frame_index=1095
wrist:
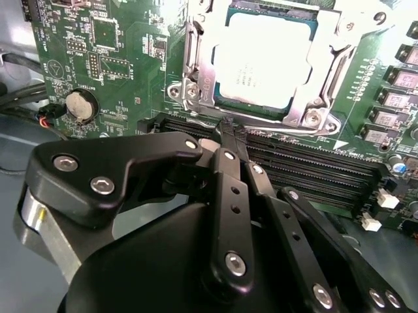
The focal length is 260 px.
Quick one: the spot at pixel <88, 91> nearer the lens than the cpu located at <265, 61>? No.
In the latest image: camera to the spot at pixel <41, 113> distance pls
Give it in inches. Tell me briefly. 7 inches.
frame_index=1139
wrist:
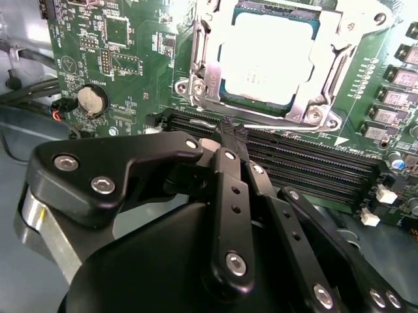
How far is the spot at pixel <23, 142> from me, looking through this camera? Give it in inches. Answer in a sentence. The camera is 8 inches from the spot at pixel <23, 142>.
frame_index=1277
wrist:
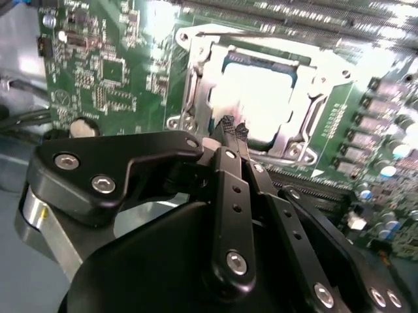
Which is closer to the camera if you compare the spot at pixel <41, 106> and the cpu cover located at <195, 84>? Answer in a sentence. The cpu cover located at <195, 84> is closer to the camera.
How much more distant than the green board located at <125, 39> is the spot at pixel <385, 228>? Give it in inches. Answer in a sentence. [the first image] The spot at pixel <385, 228> sits 1 inch further back.
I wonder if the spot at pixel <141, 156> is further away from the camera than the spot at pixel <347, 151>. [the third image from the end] No.
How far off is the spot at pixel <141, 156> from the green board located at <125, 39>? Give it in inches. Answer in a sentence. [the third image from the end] It's about 4 inches.
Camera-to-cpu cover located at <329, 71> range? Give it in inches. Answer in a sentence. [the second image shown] Its depth is about 5 inches.
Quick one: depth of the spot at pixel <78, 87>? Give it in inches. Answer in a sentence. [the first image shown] It's about 7 inches away.
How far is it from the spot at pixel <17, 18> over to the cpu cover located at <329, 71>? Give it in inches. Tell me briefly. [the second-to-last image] 9 inches
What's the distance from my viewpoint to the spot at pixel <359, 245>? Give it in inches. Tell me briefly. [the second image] 6 inches from the camera.
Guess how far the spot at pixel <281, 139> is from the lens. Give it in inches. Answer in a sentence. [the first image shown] It's 6 inches away.
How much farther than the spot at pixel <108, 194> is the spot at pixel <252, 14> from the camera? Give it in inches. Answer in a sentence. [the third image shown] That's about 3 inches.
